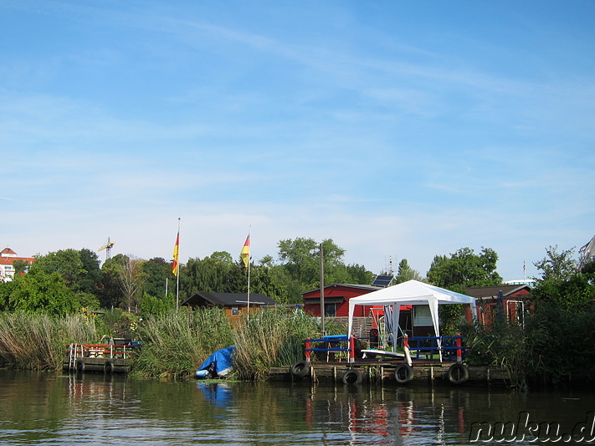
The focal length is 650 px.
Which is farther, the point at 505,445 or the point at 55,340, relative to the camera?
the point at 55,340

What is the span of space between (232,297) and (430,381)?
129 ft

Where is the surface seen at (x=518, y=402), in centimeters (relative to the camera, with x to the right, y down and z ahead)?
(601, 490, 1785)

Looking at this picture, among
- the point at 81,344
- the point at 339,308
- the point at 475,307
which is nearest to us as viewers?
the point at 475,307

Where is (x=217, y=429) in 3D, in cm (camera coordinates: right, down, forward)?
(-174, 448, 1409)

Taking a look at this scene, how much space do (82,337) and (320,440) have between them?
2587cm

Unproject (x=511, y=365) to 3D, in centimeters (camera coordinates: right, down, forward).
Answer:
(698, 464, 2137)

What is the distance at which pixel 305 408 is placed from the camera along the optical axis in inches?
695

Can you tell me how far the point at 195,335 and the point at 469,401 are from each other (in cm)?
1392

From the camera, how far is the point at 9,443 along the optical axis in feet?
40.8

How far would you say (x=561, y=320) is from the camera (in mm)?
21619

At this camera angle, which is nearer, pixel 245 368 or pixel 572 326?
pixel 572 326

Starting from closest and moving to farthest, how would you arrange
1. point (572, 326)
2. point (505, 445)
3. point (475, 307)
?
point (505, 445) → point (572, 326) → point (475, 307)

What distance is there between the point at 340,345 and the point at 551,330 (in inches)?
326

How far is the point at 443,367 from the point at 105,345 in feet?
63.6

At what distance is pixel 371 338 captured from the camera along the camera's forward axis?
30852 mm

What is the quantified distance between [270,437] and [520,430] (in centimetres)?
518

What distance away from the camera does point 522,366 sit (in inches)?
837

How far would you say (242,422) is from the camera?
1525cm

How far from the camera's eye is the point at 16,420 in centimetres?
1586

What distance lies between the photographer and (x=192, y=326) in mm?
29151

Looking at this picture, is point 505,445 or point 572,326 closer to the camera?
point 505,445

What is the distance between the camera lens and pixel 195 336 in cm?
2876
